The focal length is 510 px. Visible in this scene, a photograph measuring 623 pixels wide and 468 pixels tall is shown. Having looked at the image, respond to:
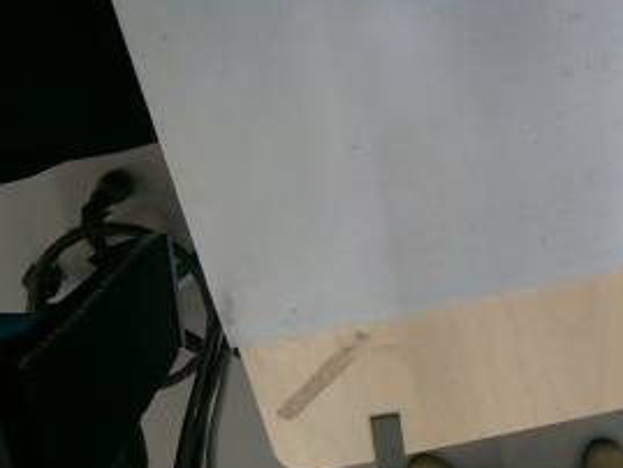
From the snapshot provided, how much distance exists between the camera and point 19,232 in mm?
1018

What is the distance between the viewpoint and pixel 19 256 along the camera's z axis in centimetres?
103.3

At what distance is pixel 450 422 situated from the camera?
343mm

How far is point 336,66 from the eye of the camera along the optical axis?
253 mm

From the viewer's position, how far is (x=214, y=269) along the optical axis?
0.961 feet

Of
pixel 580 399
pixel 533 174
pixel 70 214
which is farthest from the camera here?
pixel 70 214

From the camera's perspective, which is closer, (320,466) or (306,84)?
(306,84)

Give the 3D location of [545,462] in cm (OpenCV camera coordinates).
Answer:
(55.4, 54.0, 115.4)

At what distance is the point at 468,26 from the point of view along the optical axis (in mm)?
242

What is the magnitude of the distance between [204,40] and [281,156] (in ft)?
0.224

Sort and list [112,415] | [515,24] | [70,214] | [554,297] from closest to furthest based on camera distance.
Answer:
[112,415] → [515,24] → [554,297] → [70,214]

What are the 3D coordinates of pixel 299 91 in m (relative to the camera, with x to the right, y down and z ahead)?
(-0.005, -0.073, 0.258)

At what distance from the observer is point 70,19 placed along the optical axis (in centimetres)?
33.6

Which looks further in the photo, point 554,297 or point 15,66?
point 15,66

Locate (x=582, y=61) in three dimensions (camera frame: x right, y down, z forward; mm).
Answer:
(140, -89, 243)

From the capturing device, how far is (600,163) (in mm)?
259

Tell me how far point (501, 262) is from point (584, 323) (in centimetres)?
8.7

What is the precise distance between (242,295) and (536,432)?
109.0cm

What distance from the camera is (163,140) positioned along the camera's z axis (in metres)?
0.270

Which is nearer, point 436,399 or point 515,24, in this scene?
point 515,24

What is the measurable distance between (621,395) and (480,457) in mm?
943

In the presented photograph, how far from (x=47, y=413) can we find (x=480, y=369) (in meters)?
0.307

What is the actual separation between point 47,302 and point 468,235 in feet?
3.061
